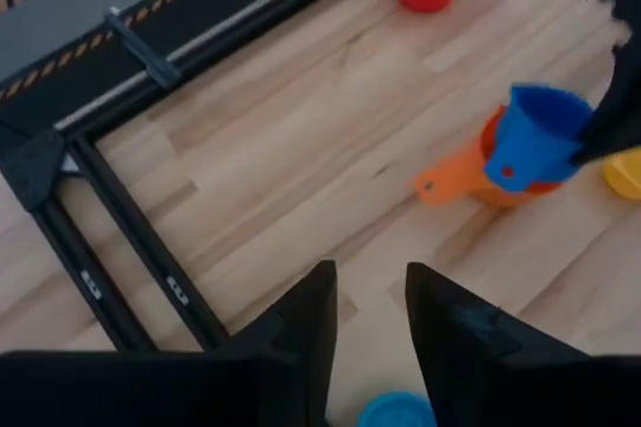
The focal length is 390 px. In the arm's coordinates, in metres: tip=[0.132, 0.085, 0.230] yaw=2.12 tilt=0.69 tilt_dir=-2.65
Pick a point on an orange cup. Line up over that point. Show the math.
Orange cup: at (465, 182)
Where the gripper would land: (344, 329)
Offset right in the image ~ 0.103 m
Offset up in the image ~ 0.118 m
Image right, in the arm's axes = (cos(yaw), sin(yaw)) = (cos(2.12), sin(2.12)) = (-0.522, 0.853)
Image up, in the arm's axes = (-sin(yaw), cos(yaw)) = (-0.853, -0.522)
Move = offset right * image right + offset up * image up = 0.103 * (-0.522, 0.853) + 0.118 * (-0.853, -0.522) = (-0.154, 0.026) m
New position = tip + move = (0.132, 0.085) + (-0.154, 0.026) = (-0.022, 0.111) m
Distance to move = sqrt((-0.154)**2 + 0.026**2) = 0.156 m
Lined up to begin with (within 0.02 m)? 0.156 >= 0.02, so no
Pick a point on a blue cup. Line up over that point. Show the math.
Blue cup: at (539, 154)
Where the gripper would land: (344, 329)
Offset right in the image ~ 0.137 m
Offset up in the image ~ 0.114 m
Image right, in the arm's axes = (cos(yaw), sin(yaw)) = (cos(2.12), sin(2.12)) = (-0.522, 0.853)
Image up, in the arm's axes = (-sin(yaw), cos(yaw)) = (-0.853, -0.522)
Move = offset right * image right + offset up * image up = 0.137 * (-0.522, 0.853) + 0.114 * (-0.853, -0.522) = (-0.169, 0.057) m
New position = tip + move = (0.132, 0.085) + (-0.169, 0.057) = (-0.037, 0.142) m
Distance to move = sqrt((-0.169)**2 + 0.057**2) = 0.178 m
Lined up to begin with (within 0.02 m)? 0.178 >= 0.02, so no
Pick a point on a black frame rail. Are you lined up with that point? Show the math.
Black frame rail: at (200, 30)
Where the gripper would land: (344, 329)
Offset right in the image ~ -0.156 m
Offset up in the image ~ 0.311 m
Image right, in the arm's axes = (cos(yaw), sin(yaw)) = (cos(2.12), sin(2.12)) = (-0.522, 0.853)
Image up, in the arm's axes = (-sin(yaw), cos(yaw)) = (-0.853, -0.522)
Move = offset right * image right + offset up * image up = -0.156 * (-0.522, 0.853) + 0.311 * (-0.853, -0.522) = (-0.184, -0.295) m
New position = tip + move = (0.132, 0.085) + (-0.184, -0.295) = (-0.052, -0.210) m
Distance to move = sqrt((-0.184)**2 + (-0.295)**2) = 0.348 m
Lined up (within 0.02 m)? 0.348 >= 0.02, so no
